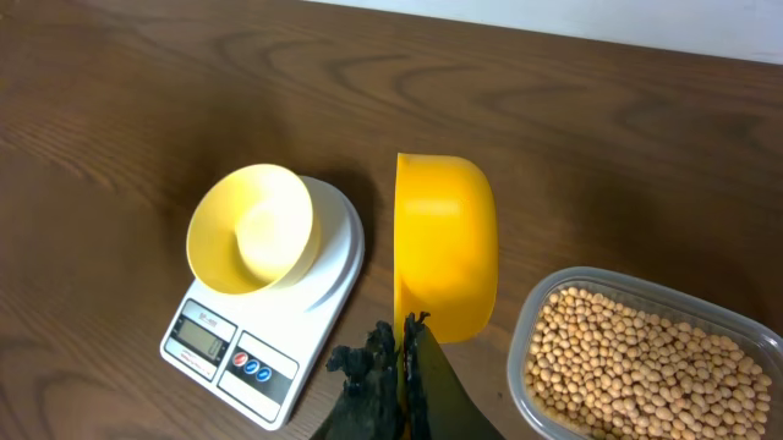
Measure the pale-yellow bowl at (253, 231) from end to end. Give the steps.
True span ≈ 10.9 cm
Edges: (239, 170), (262, 289)
Span in the image = sqrt((262 - 239)^2 + (289 - 170)^2) = 121 px
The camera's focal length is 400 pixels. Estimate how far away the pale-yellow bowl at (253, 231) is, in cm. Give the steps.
Depth = focal length * true span / span in the image = 400 * 10.9 / 121 = 36.0 cm
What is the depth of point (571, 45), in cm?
43.6
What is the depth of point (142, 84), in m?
0.57
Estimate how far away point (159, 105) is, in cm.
54.4
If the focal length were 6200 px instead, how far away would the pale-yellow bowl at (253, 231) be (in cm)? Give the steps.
Depth = focal length * true span / span in the image = 6200 * 10.9 / 121 = 558.5 cm
